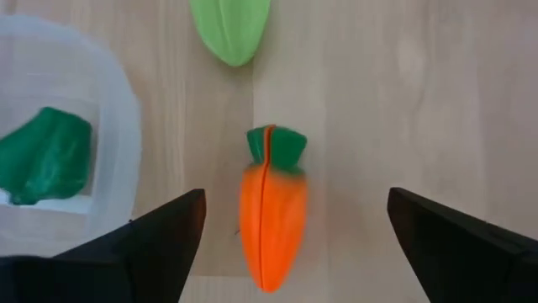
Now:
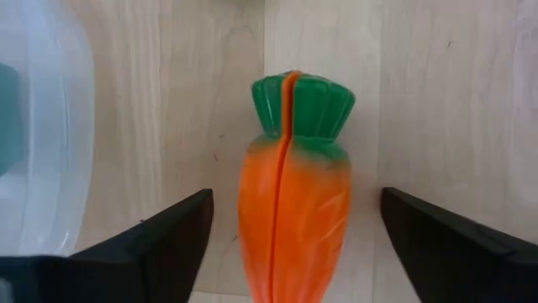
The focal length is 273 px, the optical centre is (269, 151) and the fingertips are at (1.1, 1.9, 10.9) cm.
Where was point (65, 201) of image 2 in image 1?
[117, 213]
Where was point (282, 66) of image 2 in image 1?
[264, 122]
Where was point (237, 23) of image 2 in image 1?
[235, 95]
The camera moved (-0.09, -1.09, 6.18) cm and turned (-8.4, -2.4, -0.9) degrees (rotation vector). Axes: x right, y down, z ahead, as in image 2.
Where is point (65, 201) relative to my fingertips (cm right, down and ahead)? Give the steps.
Same point in image 1: (117, 213)
Lens distortion: small
Corrected for the turn = (117, 213) rotated by (8.4, 2.4, 0.9) degrees = (134, 169)
Parallax in x = 134 − 65 = 69 px
Pixels from centre = 134 − 269 = -135 px
Depth = (focal length × move right − pixels from centre × move ahead) ÷ parallax = (273 × (-0.09) − (-135) × 6.18) ÷ 69 = (-24.57 − (-834.3)) ÷ 69 = 809.73 ÷ 69 = 11.7 cm
Right of the camera ≈ -8.9 cm
Down from the camera ≈ 2.2 cm
Offset = (right, down, depth) − fingertips = (-8.9, 2.2, 11.7) − (1.1, 1.9, 10.9) = (-10.0, 0.3, 0.8) cm
Is that point where the fingertips would close? no
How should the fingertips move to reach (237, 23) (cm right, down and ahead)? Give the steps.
Same point in image 1: (235, 95)
Lens distortion: small
Corrected for the turn = (235, 95) rotated by (8.4, 2.4, 0.9) degrees = (247, 52)
Parallax in y = 52 − 23 = 29 px
Pixels from centre = 52 − 151 = -99 px
Depth = (focal length × move down − pixels from centre × move ahead) ÷ parallax = (273 × (-1.09) − (-99) × 6.18) ÷ 29 = (-297.57 − (-611.82)) ÷ 29 = 314.25 ÷ 29 = 10.8 cm
Right of the camera = (x − centre x) × depth ÷ focal length = (237 − 269) × 10.8 ÷ 273 = -1.3 cm
Down from the camera = (y − centre y) × depth ÷ focal length = (23 − 151) × 10.8 ÷ 273 = -5.1 cm
Offset = (right, down, depth) − fingertips = (-1.3, -5.1, 10.8) − (1.1, 1.9, 10.9) = (-2.4, -7.0, -0.1) cm
Is that point where the fingertips would close? no
